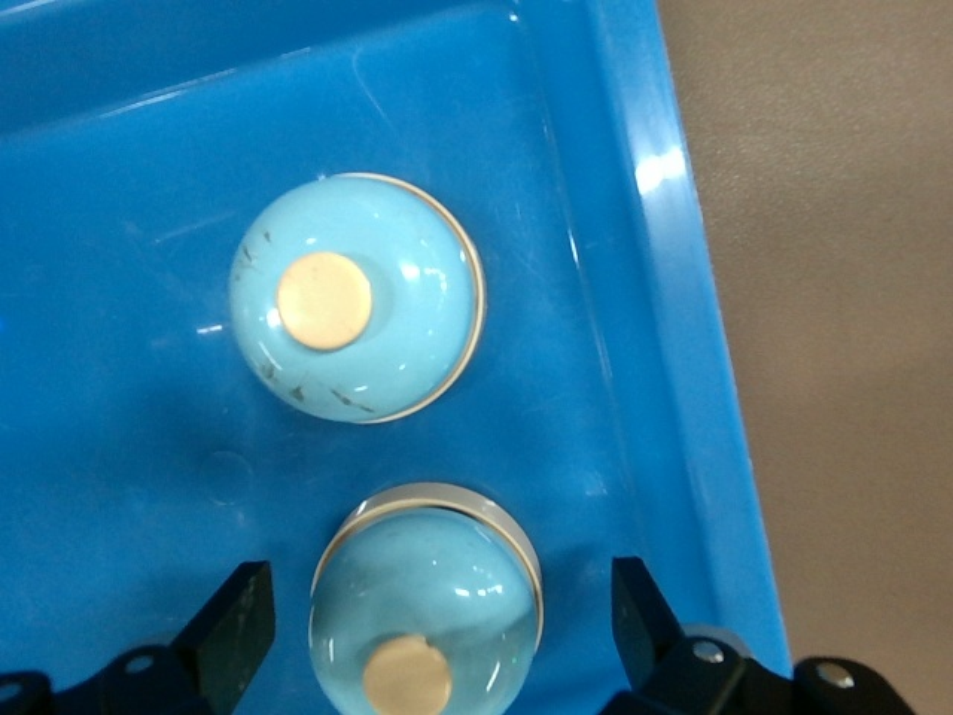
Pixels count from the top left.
Q1. Would you need to slide right to line up with the tray at x=655, y=166?
(A) Yes
(B) No
A1. A

Q2. wrist cam says up or down from the gripper's centerline for the tray at x=655, y=166?
(A) up
(B) down
A2. A

